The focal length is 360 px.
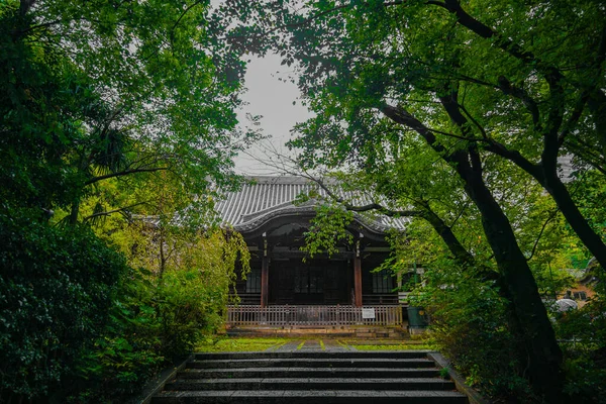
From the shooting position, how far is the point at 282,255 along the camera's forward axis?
17.2 metres

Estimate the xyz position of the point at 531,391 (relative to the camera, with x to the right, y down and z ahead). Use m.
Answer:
(3.11, 2.57, 4.89)

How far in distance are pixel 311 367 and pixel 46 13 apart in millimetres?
6994

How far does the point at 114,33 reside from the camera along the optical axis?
4047 millimetres

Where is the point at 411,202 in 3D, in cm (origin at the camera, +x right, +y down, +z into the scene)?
(199, 1, 661)

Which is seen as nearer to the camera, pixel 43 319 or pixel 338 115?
pixel 43 319

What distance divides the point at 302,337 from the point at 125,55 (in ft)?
37.1

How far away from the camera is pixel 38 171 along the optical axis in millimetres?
4059

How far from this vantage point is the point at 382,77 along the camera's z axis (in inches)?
169

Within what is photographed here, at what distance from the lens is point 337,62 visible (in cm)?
451

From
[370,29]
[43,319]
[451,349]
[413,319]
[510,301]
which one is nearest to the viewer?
[43,319]

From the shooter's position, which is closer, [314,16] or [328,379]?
[314,16]

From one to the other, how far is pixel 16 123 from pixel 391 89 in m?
4.12

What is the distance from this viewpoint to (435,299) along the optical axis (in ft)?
20.5

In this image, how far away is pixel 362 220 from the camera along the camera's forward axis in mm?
14281

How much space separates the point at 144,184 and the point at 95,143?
2869 millimetres

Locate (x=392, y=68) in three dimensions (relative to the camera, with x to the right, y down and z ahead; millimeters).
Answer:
(1047, -1568, 4215)

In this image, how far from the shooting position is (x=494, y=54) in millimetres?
4012

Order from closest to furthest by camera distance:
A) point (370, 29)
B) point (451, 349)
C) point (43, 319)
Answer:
point (43, 319) → point (370, 29) → point (451, 349)

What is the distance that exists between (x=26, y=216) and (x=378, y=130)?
14.6 feet

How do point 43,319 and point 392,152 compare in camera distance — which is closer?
point 43,319

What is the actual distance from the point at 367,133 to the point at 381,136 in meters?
0.59

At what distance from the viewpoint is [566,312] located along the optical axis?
5.39 metres
